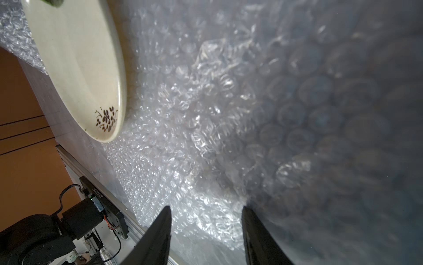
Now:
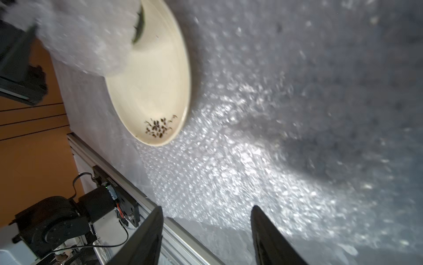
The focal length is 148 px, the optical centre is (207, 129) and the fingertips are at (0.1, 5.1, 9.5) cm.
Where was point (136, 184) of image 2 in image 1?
[116, 195]
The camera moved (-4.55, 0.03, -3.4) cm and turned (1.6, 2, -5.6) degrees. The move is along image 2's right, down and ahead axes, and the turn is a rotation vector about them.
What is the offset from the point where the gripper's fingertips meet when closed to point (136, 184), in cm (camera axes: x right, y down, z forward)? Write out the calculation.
Same point in image 1: (116, 195)
Lens distortion: small
With the camera's turn undone = (116, 195) rotated by (-1.6, -2, 5.6) degrees = (101, 192)
Shift in x = 101 − 136 = -35 px
Pixels from centre = 101 − 207 = -106 px
Depth = (focal length × move right − pixels from centre × move ahead) ÷ shift = (148 × (-4.55) − (-106) × (-3.4)) ÷ (-35) = (-673.4 − 360.4) ÷ (-35) = -1033.8 ÷ (-35) = 29.5 cm
Right of the camera ≈ -14.1 cm
Down from the camera ≈ 10.0 cm
From the fingertips = (right, down, depth) − fingertips = (-14.1, 10.0, 29.5) − (0.1, 5.1, 9.5) = (-14.2, 4.9, 20.0) cm
Between the fingers? no
